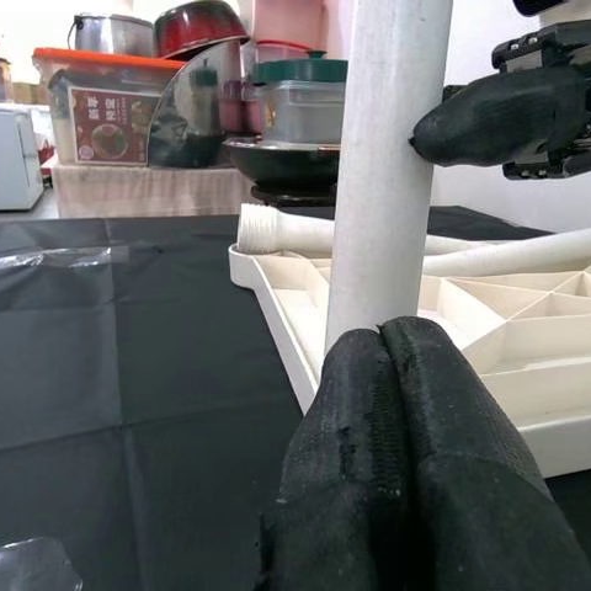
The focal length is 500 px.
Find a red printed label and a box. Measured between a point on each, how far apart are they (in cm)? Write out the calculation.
Red printed label: pixel (111, 120), depth ≈ 113.8 cm
Box: pixel (106, 95), depth ≈ 112.0 cm
Difference in the image plane ≈ 4.9 cm
Depth difference = 113.8 − 112.0 = 1.8 cm
Distance = √(difference in the image plane² + depth difference²) = √(4.9² + 1.8²) = 5.2 cm
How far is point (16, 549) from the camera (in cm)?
20.5
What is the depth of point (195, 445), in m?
0.27
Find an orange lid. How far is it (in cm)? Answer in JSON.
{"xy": [54, 54], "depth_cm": 106.6}
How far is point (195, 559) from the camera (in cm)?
20.5
